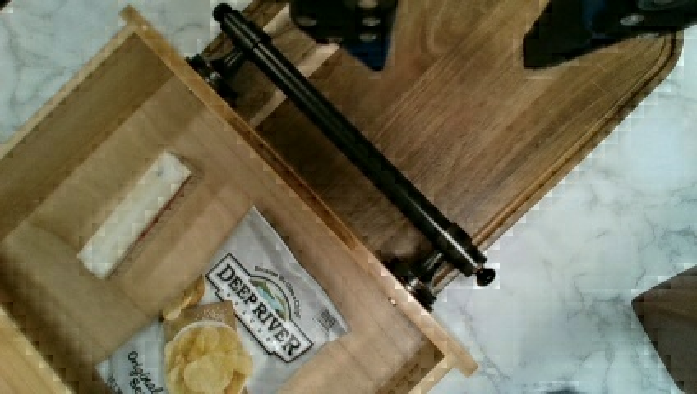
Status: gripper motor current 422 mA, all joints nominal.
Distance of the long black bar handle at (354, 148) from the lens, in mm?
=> 386mm
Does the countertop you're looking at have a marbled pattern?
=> Yes, it does.
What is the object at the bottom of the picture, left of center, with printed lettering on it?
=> It is a bag of Deep River potato chips.
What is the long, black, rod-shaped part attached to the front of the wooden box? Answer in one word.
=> Handle
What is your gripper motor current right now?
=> My gripper motor current is 422 mA.
